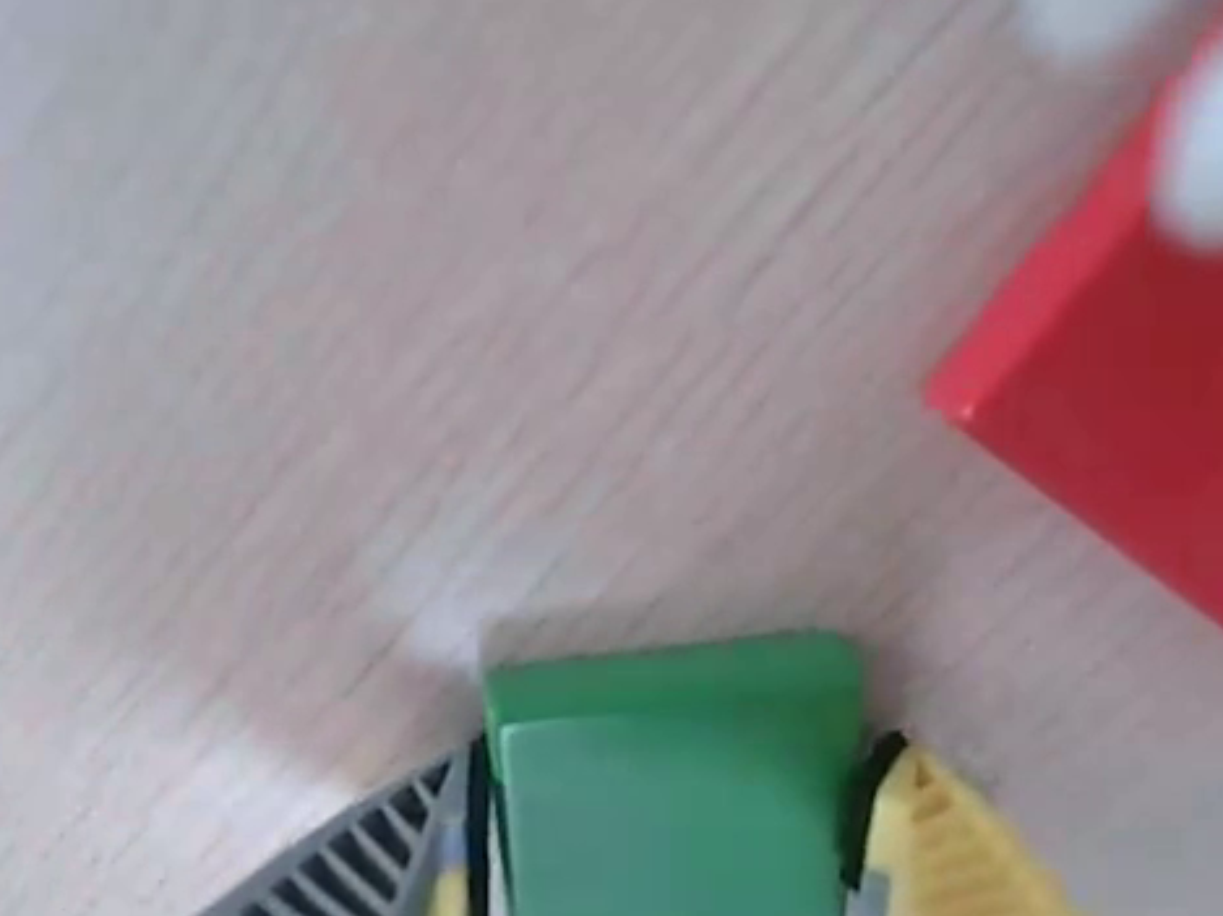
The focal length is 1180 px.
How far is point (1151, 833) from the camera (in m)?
0.158
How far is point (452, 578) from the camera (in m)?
0.128
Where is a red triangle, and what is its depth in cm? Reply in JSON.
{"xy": [1221, 463], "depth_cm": 11.1}
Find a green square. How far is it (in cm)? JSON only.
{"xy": [679, 818], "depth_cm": 13.0}
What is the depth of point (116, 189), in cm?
10.6
